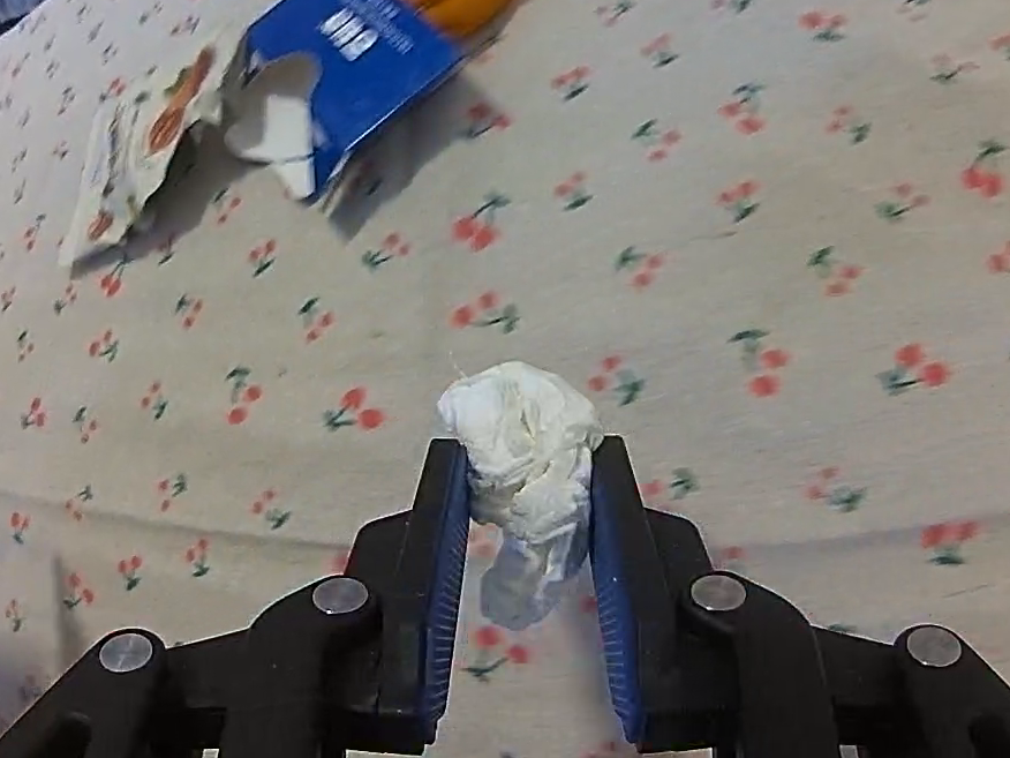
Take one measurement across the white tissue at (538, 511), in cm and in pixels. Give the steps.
Physical size ~ 4.4 cm
Opposite edges: (507, 362), (557, 599)
Apparent size = sqrt((557 - 507)**2 + (599 - 362)**2) = 242 px
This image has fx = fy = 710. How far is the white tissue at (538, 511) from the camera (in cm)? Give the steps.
Depth = focal length * physical size / apparent size = 710 * 4.4 / 242 = 12.9 cm
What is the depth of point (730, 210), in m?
0.192
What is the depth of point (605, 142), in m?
0.210
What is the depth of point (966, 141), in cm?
18.1
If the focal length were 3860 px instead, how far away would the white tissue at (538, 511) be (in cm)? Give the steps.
Depth = focal length * physical size / apparent size = 3860 * 4.4 / 242 = 70.2 cm
